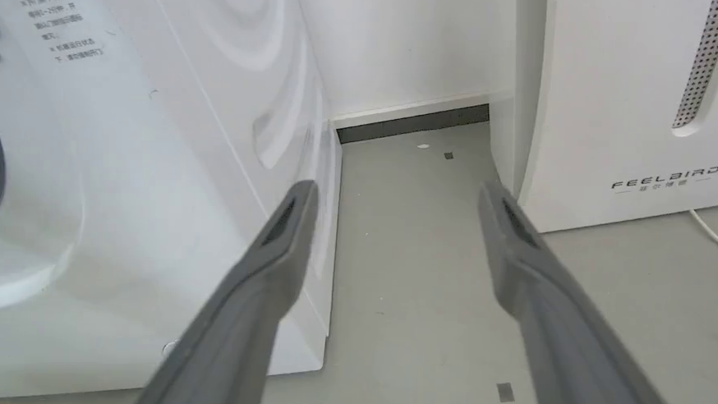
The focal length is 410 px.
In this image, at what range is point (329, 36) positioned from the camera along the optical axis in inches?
28.96

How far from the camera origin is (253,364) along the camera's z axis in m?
0.07

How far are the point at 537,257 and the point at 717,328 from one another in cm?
56.5

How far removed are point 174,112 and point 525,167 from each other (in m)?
0.45

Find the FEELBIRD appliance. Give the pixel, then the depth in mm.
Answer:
[622,43], 370 mm

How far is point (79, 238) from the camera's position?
0.35 m

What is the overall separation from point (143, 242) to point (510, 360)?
0.43m

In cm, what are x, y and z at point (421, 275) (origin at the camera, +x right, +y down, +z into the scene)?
(9.5, 11.1, 61.9)

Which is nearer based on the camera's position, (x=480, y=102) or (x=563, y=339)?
(x=563, y=339)

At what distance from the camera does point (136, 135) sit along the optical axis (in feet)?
0.90

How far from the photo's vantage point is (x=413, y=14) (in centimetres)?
69.5

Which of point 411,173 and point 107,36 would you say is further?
point 411,173

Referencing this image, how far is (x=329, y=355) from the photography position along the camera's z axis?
1.848 feet

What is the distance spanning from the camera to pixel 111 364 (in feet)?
1.67

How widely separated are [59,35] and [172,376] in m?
0.25

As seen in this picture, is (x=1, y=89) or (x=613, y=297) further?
(x=613, y=297)

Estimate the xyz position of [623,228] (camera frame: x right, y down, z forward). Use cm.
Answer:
(40.2, 4.1, 58.3)

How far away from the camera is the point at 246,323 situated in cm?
7.4
